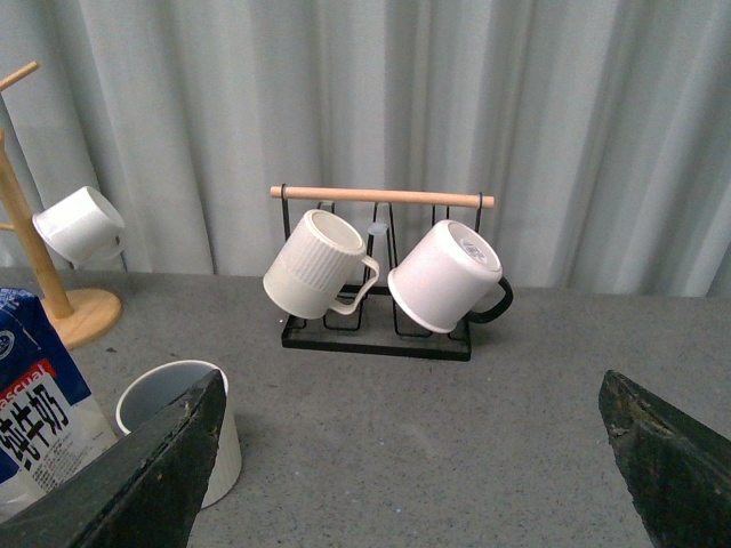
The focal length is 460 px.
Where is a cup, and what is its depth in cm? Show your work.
Location: (305, 279)
Endpoints: (294, 315), (353, 227)
Apparent size = √((353 - 294)² + (315 - 227)²) = 106 px
Real size ≈ 11.7 cm
Distance = focal length · real size / apparent size = 460 · 11.7 / 106 = 50.8 cm
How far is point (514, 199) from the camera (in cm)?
65.2
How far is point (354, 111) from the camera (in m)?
0.576
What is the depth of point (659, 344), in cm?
56.0
